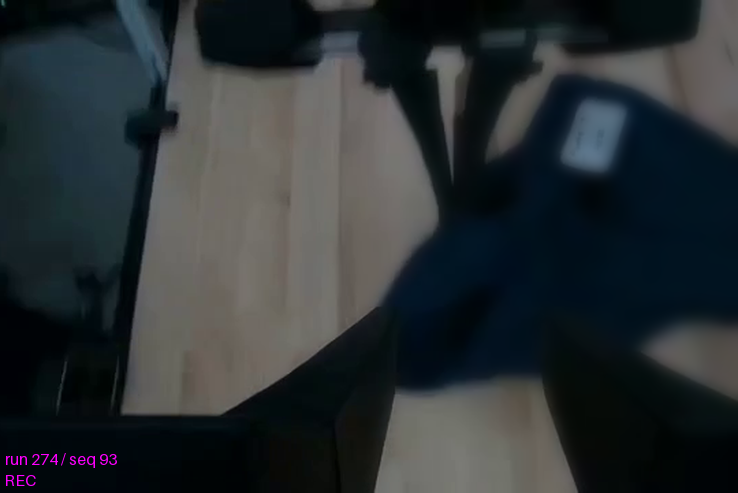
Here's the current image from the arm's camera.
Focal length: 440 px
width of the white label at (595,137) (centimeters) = 3
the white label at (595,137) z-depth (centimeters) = 32
